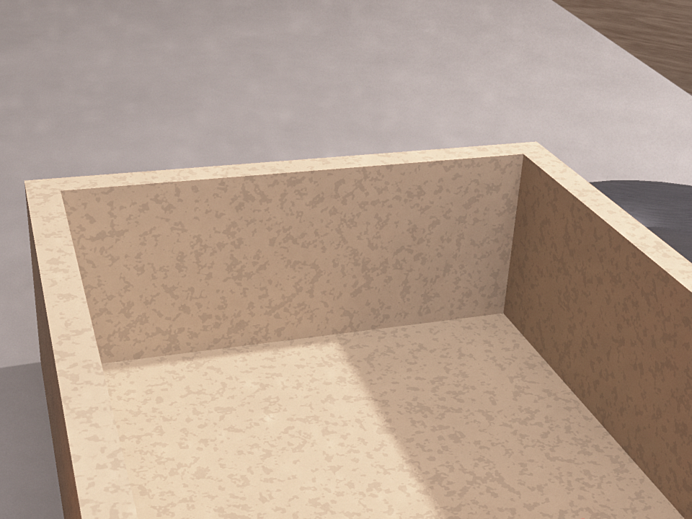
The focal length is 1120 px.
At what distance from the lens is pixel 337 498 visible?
0.357m

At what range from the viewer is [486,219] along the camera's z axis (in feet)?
1.465

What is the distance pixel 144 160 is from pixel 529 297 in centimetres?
25.6

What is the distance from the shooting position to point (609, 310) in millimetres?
388

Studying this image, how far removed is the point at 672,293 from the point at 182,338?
183 millimetres

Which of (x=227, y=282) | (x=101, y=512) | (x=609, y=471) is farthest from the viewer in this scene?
(x=227, y=282)

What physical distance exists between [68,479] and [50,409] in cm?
9.6

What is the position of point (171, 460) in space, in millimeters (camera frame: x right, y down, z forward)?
(-58, 67, 370)

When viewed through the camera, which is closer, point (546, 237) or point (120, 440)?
point (120, 440)

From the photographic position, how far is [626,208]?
559mm

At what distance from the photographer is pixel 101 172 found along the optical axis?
1.943 feet

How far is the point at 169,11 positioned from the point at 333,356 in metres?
0.530

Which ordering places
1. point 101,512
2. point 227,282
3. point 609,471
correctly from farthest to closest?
point 227,282
point 609,471
point 101,512

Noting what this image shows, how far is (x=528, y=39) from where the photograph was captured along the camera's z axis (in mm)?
867

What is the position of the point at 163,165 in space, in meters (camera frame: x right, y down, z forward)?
(-0.099, -0.051, 0.605)

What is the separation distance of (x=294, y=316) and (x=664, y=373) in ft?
0.482

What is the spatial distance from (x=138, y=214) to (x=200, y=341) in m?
0.060

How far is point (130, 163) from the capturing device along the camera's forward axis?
605 mm

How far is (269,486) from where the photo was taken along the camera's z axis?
1.183ft

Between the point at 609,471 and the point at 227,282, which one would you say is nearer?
the point at 609,471

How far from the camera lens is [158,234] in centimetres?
40.4

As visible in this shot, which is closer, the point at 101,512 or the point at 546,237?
the point at 101,512

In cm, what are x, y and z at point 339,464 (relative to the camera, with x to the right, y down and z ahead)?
(-0.2, 6.9, 37.3)
